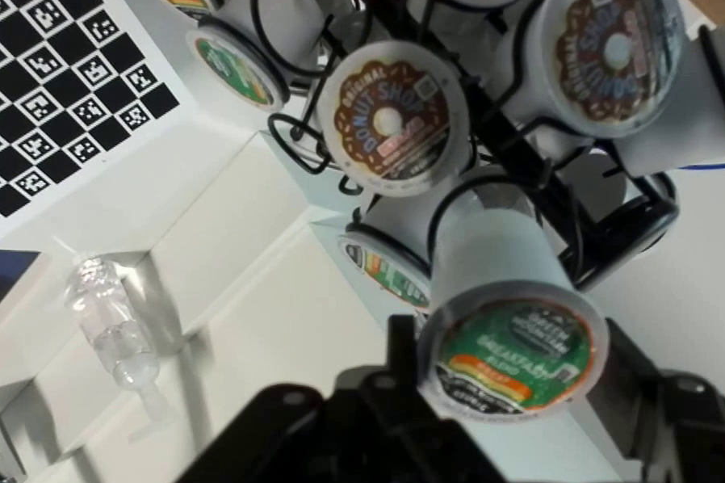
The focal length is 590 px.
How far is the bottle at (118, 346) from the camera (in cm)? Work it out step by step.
Physical size ~ 18.5 cm
Edge pixels: (80, 264), (158, 429)
Apparent size = sqrt((158 - 80)**2 + (429 - 264)**2) = 183 px
Depth = focal length * physical size / apparent size = 590 * 18.5 / 183 = 59.6 cm
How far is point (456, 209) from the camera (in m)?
0.199
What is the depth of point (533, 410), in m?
0.149
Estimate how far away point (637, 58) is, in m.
0.173
